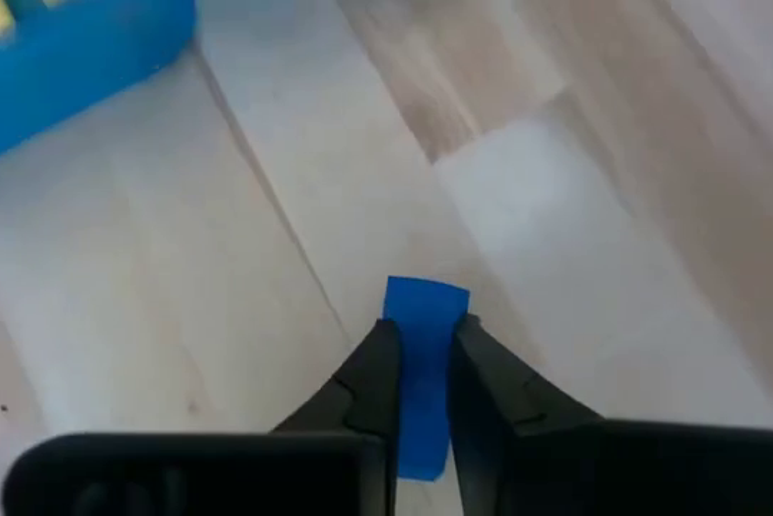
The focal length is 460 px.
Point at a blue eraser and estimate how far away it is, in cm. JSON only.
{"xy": [424, 323], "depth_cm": 10.1}
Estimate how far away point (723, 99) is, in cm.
12.2
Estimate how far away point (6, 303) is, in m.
0.146
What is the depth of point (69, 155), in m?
0.149
